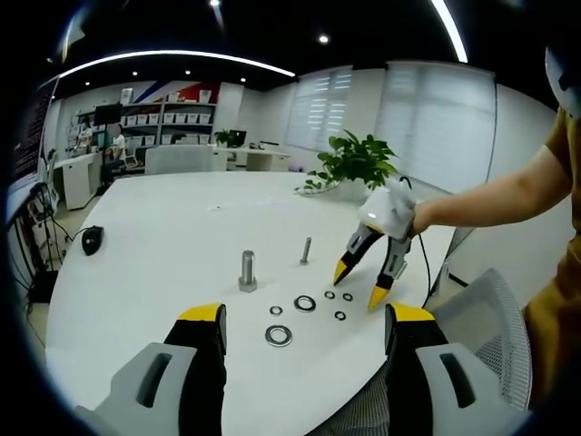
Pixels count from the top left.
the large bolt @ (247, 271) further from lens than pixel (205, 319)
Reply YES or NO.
YES.

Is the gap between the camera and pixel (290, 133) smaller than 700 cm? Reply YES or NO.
YES.

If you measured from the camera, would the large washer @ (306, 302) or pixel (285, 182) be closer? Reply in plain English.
Between the large washer @ (306, 302) and pixel (285, 182), the one closer to the camera is the large washer @ (306, 302).

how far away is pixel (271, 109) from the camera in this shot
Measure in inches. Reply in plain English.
The range from the camera to pixel (271, 109) is 182.9 in.

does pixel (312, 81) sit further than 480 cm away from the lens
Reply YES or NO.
NO.

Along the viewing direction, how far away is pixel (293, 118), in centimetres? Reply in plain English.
Pixel (293, 118) has a depth from the camera of 398.1 cm.

